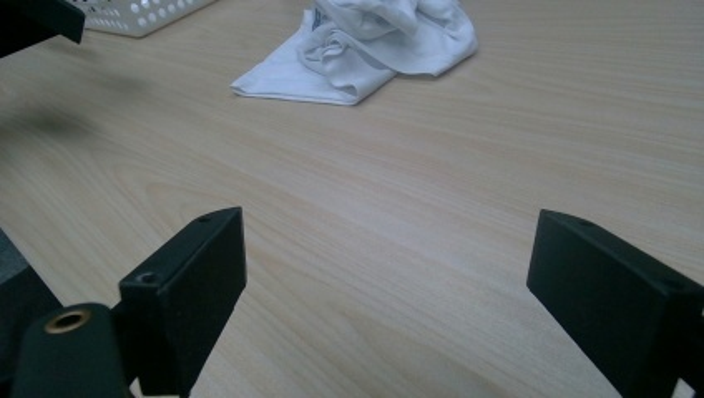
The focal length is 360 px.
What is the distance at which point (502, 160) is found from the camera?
0.18 metres

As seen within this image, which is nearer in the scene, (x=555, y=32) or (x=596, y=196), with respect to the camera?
(x=596, y=196)

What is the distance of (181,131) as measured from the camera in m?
0.26

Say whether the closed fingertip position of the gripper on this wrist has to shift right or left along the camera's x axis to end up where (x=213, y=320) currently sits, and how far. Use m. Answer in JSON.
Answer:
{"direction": "left", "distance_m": 0.039}

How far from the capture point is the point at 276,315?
14.4 centimetres

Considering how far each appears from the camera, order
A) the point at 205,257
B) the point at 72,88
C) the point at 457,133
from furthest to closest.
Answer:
the point at 72,88
the point at 457,133
the point at 205,257

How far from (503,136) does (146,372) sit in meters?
0.19

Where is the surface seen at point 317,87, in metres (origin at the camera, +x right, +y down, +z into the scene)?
(-0.024, -0.084, 0.266)

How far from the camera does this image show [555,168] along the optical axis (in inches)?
6.82

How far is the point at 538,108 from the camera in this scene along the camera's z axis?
0.678ft

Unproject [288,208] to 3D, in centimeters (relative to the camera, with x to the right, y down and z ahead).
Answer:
(-3.2, 0.4, 18.5)

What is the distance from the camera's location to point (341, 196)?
0.605 feet

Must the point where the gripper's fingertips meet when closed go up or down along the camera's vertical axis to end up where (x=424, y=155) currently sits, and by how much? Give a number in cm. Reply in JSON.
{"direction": "up", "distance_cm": 3.3}

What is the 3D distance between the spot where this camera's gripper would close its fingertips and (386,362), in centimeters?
5.0

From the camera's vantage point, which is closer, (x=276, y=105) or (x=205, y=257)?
(x=205, y=257)

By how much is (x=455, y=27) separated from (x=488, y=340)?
0.23 meters

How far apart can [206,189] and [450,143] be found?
0.461ft

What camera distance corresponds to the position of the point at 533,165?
0.580ft

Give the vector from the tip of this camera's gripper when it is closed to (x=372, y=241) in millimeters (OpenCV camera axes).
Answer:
(1, 10, 49)

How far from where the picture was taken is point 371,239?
0.16 metres

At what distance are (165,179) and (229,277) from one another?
0.16m

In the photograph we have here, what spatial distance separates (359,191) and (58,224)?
176 mm

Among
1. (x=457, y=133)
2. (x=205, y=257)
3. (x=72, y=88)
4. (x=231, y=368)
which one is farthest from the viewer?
(x=72, y=88)

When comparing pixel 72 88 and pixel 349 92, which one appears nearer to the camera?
pixel 349 92

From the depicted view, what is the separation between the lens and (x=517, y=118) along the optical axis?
0.20 metres

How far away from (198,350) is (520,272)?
11.8 centimetres

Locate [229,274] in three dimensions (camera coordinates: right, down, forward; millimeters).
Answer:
(-28, 18, 85)
